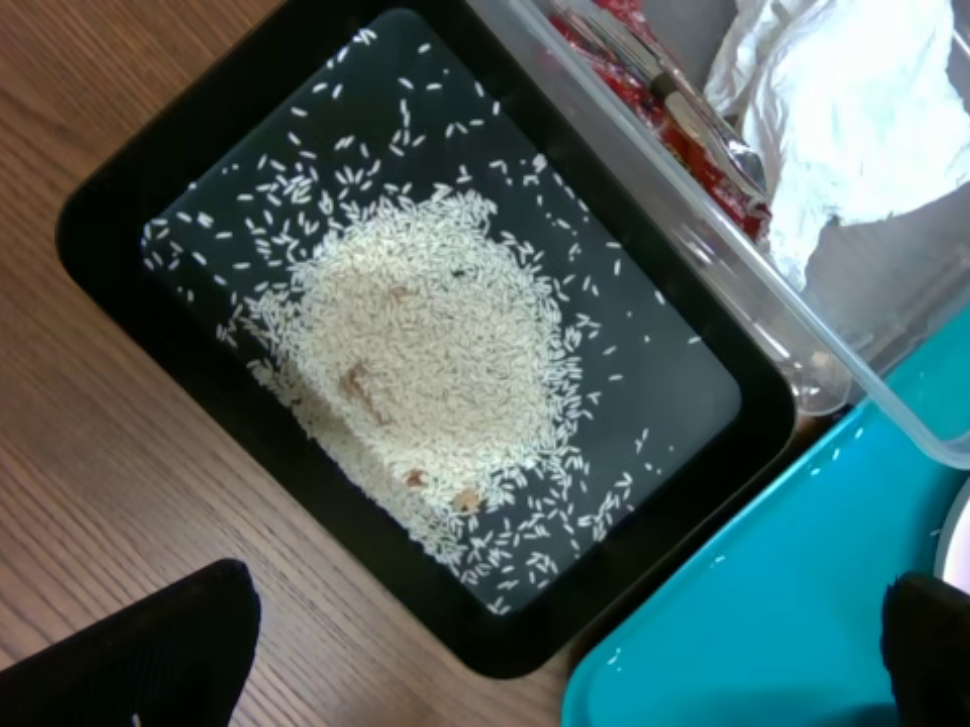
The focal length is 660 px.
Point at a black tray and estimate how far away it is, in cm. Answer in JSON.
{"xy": [138, 190], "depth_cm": 27.6}
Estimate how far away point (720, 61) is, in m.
0.284
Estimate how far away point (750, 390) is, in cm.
32.3
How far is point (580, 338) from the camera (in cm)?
31.5
